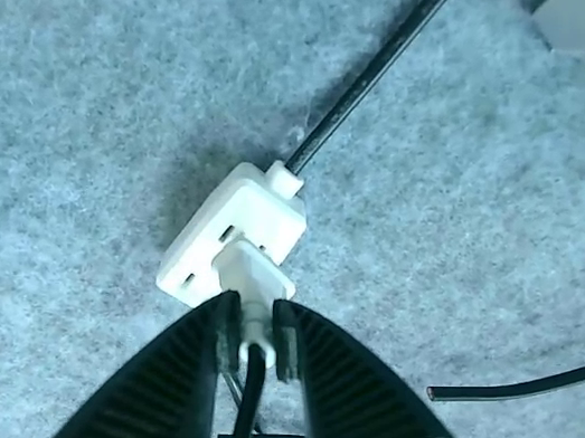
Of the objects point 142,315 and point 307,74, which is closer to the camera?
point 307,74

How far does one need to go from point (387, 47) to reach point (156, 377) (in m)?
0.110

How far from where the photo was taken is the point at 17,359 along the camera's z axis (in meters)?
0.206

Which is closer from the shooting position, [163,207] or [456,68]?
[456,68]

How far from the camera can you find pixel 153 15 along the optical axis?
144 millimetres

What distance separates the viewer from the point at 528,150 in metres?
0.161

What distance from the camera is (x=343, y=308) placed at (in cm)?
19.1

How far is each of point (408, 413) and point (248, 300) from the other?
0.177 ft

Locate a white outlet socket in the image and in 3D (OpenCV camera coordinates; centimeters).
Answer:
(228, 225), at (-1.9, 0.2, 15.3)

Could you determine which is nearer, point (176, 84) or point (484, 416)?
point (176, 84)

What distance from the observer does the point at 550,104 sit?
6.08 inches

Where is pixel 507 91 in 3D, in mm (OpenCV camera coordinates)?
(65, -39, 153)

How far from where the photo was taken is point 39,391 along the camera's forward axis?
0.215m

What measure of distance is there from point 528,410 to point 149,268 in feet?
0.542

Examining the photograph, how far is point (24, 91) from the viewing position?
0.511 ft

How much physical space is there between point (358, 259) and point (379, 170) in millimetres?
35

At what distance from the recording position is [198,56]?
15.0 centimetres

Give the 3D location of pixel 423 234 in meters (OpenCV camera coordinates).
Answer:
(0.046, 0.005, 0.176)

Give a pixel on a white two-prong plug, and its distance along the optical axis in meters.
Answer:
(248, 275), 0.137 meters
